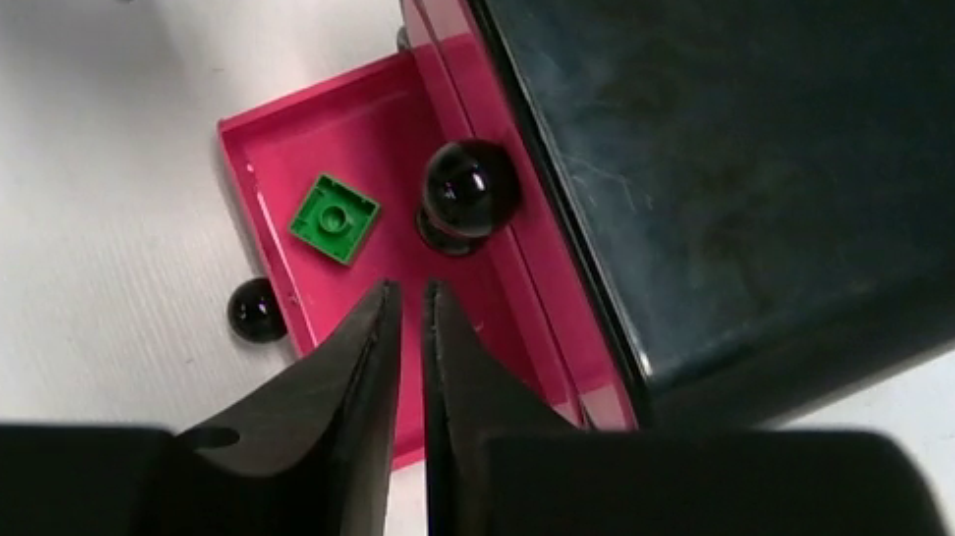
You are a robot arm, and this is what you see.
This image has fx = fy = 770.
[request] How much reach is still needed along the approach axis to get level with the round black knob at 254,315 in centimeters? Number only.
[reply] 9.9
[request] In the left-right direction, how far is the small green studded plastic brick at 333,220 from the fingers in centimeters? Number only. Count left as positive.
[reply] 4.7
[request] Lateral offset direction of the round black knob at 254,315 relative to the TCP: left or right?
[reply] left
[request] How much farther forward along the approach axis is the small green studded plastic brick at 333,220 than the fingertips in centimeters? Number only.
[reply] 14.5
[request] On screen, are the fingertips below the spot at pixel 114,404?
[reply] no
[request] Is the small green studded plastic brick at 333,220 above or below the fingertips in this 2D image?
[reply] above
